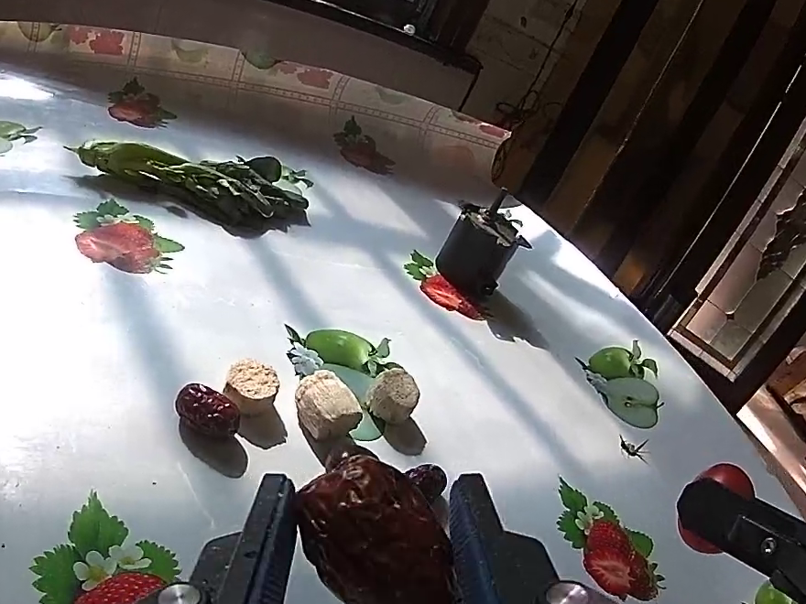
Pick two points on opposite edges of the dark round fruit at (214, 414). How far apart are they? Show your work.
Physical size: about 3.1 cm
Edges: (176, 396), (237, 426)
Size in pixels = sqrt((237 - 176)^2 + (426 - 396)^2) = 68 px
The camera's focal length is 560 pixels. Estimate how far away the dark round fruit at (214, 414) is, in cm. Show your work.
Distance from the camera = focal length * physical size / size in pixels = 560 * 3.1 / 68 = 25.5 cm
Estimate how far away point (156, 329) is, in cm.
29.2
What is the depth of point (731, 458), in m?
0.38
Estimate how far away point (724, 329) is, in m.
2.44
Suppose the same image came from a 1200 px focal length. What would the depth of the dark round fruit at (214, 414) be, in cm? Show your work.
Distance from the camera = focal length * physical size / size in pixels = 1200 * 3.1 / 68 = 54.7 cm
